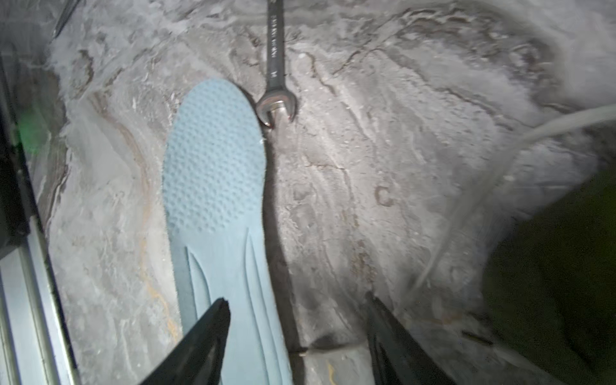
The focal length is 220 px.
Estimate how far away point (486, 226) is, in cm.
13.3
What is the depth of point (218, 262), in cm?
14.9
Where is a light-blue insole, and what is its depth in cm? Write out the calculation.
Position in the image: (215, 154)
Edge pixels: (170, 241), (262, 230)
Size in the image = sqrt((262 - 170)^2 + (241 - 230)^2) = 93 px
True size: about 6.8 cm
Depth = focal length * true size / size in the image = 220 * 6.8 / 93 = 16.1 cm
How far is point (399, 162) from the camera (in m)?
0.149
